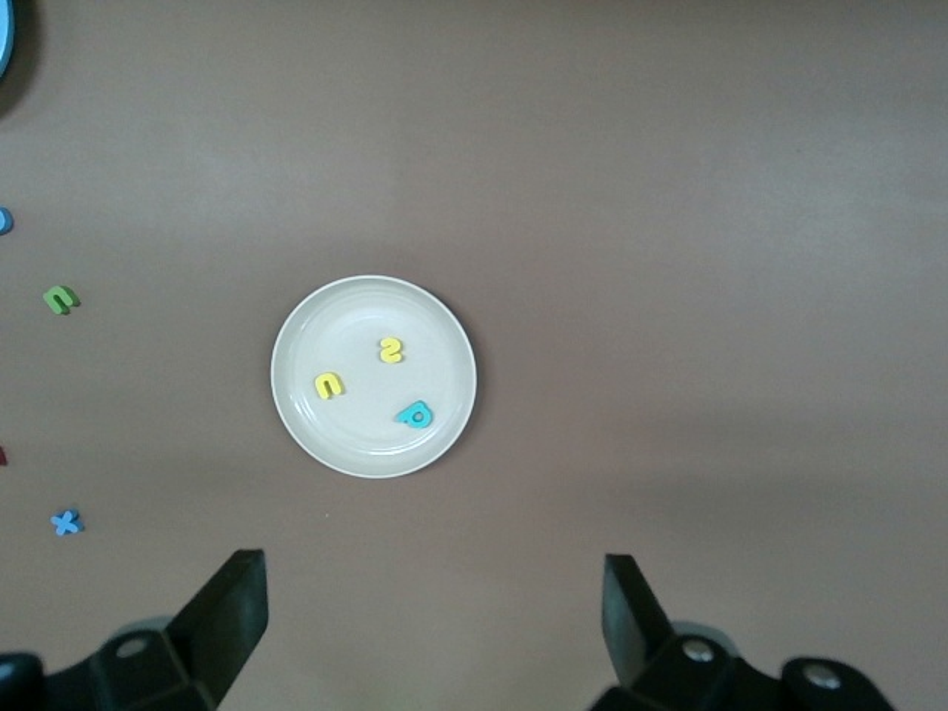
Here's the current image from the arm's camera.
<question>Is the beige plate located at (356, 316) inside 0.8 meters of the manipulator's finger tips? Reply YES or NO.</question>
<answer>YES</answer>
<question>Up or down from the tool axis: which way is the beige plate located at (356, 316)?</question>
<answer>up</answer>
